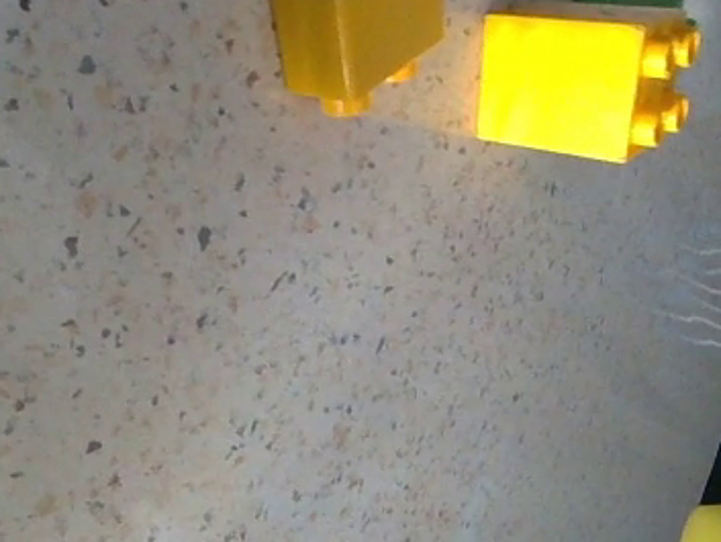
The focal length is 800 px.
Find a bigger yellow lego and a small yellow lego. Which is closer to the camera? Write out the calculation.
Bigger yellow lego: pixel (579, 76), depth ≈ 18.4 cm
Small yellow lego: pixel (356, 17), depth ≈ 13.2 cm
Comparison: 13.2 < 18.4
Answer: small yellow lego
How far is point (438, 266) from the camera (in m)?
0.209
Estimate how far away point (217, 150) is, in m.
0.137
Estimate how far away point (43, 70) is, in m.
0.108
